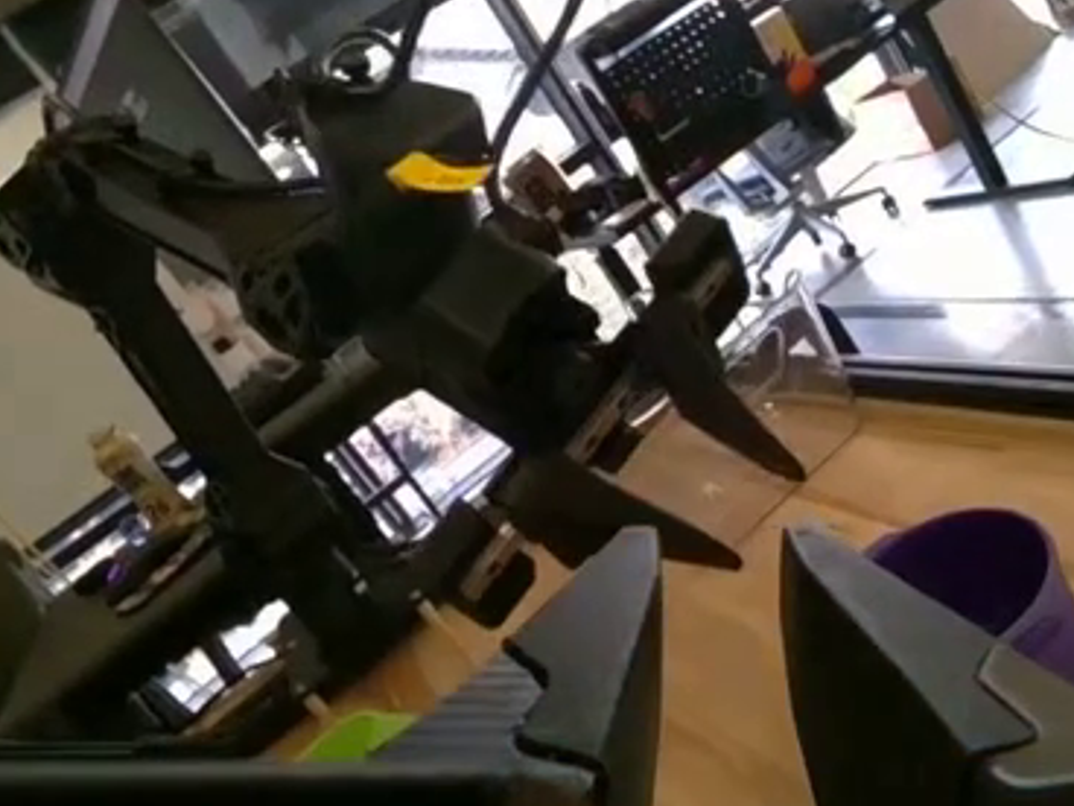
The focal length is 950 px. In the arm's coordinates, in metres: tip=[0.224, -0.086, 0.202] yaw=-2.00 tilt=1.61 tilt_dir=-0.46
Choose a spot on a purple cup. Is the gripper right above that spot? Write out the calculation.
Purple cup: at (976, 559)
Spot straight below the gripper: below the picture
Gap right in the picture ~ 0.040 m
Gap up in the picture ~ 0.240 m
Picture right, in the arm's axes = (cos(yaw), sin(yaw)) = (cos(-2.00), sin(-2.00)) = (-0.416, -0.909)
Picture up, in the arm's axes = (-sin(yaw), cos(yaw)) = (0.909, -0.416)
Move = gap right * picture right + gap up * picture up = 0.040 * (-0.416, -0.909) + 0.240 * (0.909, -0.416) = (0.202, -0.136) m
New position = tip + move = (0.224, -0.086) + (0.202, -0.136) = (0.426, -0.222) m
Length of the move = sqrt(0.202**2 + (-0.136)**2) = 0.244 m
Lined up (within 0.02 m)? 0.244 >= 0.02, so no
